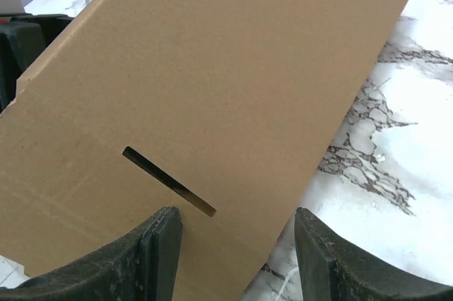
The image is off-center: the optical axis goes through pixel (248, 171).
Operator: Give the slit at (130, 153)'s location relative to the fingertip point as (x, y, z) in inches; axes follow the camera with x right, y down, z forward.
Robot: (-1.7, -1.0, -0.2)
